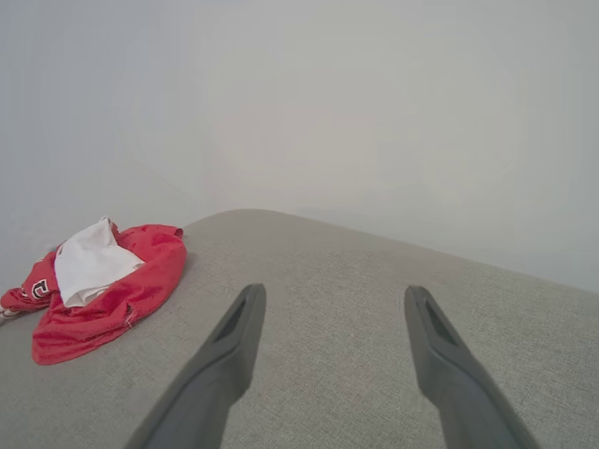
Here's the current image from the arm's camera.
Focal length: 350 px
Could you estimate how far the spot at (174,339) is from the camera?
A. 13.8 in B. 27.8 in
A
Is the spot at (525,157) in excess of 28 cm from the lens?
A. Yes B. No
A
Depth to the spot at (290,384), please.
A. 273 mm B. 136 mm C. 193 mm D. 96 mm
A
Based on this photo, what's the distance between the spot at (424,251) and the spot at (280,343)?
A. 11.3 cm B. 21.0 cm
B
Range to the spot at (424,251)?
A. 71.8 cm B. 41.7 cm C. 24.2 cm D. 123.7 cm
B
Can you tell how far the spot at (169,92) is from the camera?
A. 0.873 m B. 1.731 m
A
